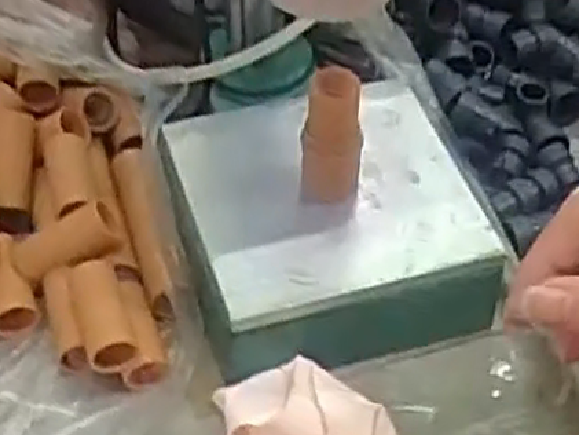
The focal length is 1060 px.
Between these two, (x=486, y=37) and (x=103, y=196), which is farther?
(x=486, y=37)

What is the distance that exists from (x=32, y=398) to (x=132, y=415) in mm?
44

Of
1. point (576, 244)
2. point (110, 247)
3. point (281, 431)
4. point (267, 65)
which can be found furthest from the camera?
point (267, 65)

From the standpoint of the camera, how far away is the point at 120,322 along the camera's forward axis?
0.439m

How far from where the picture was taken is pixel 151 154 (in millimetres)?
502

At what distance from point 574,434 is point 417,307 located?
0.085 m

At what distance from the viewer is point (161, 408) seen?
1.474 feet

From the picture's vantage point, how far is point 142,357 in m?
0.441

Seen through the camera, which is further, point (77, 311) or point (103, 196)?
point (103, 196)

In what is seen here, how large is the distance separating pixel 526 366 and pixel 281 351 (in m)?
0.108

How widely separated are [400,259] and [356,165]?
45mm

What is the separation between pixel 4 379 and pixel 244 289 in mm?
115

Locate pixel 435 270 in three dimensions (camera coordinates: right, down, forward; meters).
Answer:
(0.060, 0.022, 0.435)

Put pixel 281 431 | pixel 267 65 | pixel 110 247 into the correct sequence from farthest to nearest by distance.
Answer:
pixel 267 65 > pixel 110 247 > pixel 281 431

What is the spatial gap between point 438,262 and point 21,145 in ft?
0.656

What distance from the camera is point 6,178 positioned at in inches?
19.41

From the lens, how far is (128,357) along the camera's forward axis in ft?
1.427

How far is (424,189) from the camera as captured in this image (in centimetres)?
46.9

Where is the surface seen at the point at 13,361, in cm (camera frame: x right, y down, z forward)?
(-12.0, 6.3, 46.4)

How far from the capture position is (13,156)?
49.6cm

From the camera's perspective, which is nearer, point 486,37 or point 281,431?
point 281,431

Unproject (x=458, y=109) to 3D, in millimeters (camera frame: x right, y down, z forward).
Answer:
(84, -53, 528)

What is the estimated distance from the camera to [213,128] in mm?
486
